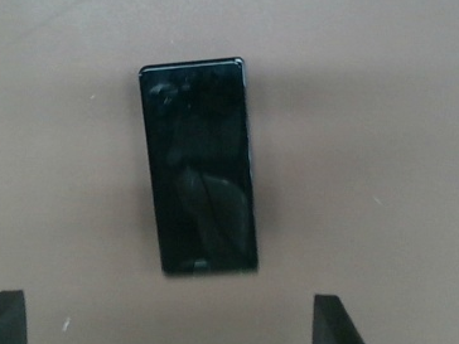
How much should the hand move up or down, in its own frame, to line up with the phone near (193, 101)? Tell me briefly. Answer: You'd move 5.8 cm up.
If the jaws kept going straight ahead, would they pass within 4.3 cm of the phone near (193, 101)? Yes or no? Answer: no
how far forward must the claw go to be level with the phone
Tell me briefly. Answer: 17.5 cm along the approach axis.
